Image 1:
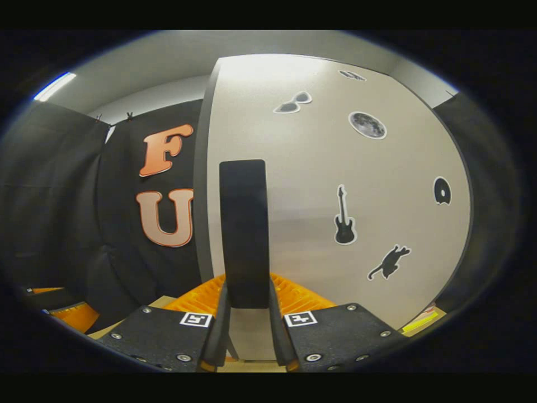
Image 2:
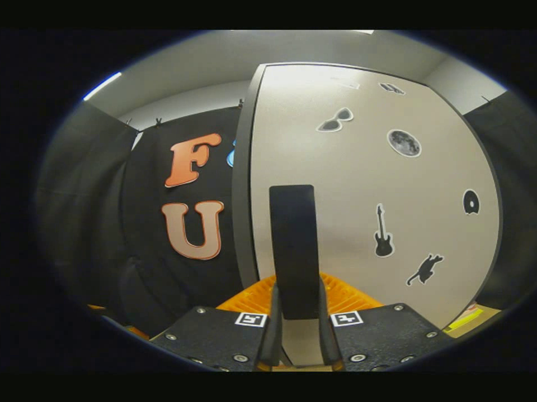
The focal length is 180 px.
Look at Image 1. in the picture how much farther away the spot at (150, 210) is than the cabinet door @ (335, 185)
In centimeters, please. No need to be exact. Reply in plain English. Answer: The depth gap between the cabinet door @ (335, 185) and the farther spot at (150, 210) is 26 centimetres.
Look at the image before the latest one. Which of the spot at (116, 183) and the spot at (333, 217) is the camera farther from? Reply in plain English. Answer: Of the spot at (116, 183) and the spot at (333, 217), the one farther from the camera is the spot at (116, 183).
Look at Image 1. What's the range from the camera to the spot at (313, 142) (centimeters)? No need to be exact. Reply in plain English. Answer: Along the camera's viewing axis, the spot at (313, 142) is 16 centimetres out.
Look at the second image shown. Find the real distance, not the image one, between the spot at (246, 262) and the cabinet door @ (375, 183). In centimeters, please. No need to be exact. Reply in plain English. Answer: The distance from the spot at (246, 262) to the cabinet door @ (375, 183) is 15 centimetres.
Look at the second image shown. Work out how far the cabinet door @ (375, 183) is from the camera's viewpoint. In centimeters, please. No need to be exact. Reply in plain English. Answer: As far as I can tell, the cabinet door @ (375, 183) is 15 centimetres from the camera.
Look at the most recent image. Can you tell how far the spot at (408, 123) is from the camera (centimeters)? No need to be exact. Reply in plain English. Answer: The camera's distance to the spot at (408, 123) comes out to 16 centimetres.
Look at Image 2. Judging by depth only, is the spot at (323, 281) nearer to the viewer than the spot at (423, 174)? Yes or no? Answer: yes
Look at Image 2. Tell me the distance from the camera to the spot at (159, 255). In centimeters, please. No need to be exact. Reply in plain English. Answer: Relative to the camera, the spot at (159, 255) sits at a depth of 40 centimetres.
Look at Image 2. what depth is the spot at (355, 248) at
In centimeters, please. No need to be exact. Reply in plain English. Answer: The camera's distance to the spot at (355, 248) comes out to 14 centimetres.
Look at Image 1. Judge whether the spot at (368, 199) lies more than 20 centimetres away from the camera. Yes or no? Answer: no
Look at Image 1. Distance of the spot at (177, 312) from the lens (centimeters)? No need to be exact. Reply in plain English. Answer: From where the picture was taken, the spot at (177, 312) is about 7 centimetres away.
